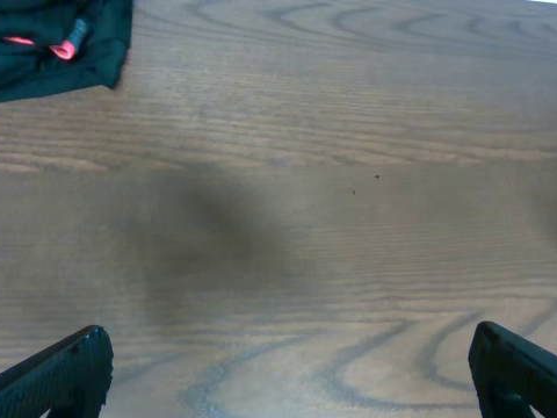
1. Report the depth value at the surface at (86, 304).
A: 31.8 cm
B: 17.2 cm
A
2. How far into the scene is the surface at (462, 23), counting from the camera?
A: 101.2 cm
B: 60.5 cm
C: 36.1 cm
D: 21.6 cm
B
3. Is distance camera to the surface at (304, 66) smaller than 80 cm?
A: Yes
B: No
A
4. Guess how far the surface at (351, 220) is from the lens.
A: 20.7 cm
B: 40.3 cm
B
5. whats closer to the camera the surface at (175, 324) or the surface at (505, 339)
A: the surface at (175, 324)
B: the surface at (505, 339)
B
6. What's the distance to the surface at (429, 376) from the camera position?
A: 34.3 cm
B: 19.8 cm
A
